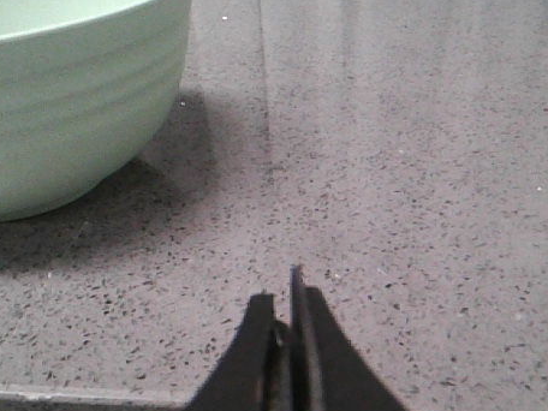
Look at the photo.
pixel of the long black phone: not visible
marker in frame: no
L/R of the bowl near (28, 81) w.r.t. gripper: left
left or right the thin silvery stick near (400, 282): no thin silvery stick in view
